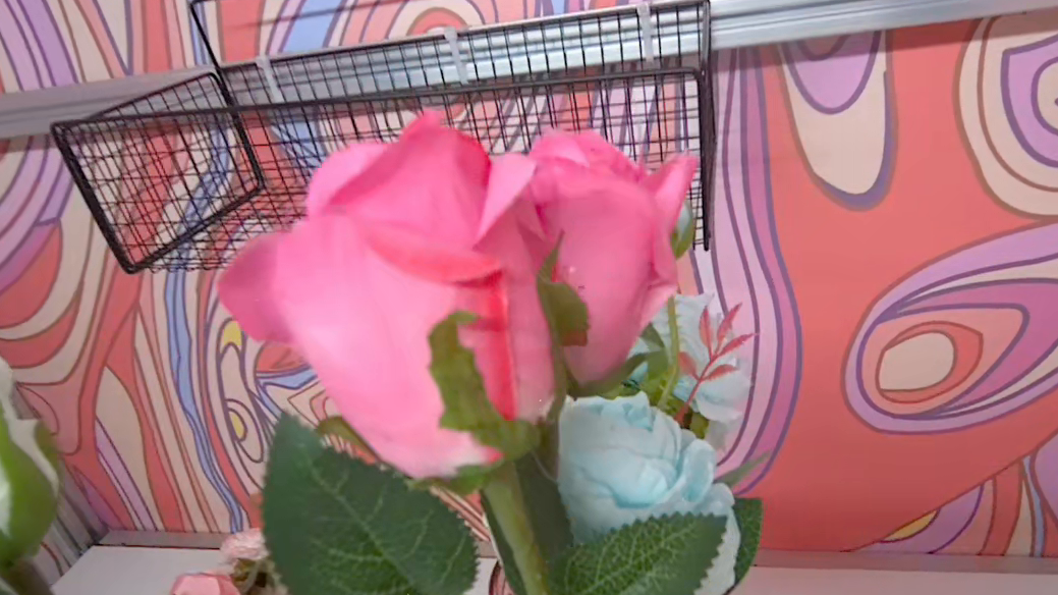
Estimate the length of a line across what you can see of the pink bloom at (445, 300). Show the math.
Physical size ≈ 5.2 cm
Opposite edges: (312, 176), (551, 398)
Size in the image = √((551 − 312)² + (398 − 176)²) = 326 px
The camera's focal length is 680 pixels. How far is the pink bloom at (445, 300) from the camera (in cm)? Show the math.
Distance = focal length × physical size / size in the image = 680 × 5.2 / 326 = 10.8 cm
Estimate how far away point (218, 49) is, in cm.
55.1
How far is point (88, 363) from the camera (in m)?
0.735
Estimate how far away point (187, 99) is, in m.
0.534
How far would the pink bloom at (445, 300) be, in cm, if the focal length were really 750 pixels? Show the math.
Distance = focal length × physical size / size in the image = 750 × 5.2 / 326 = 12.0 cm
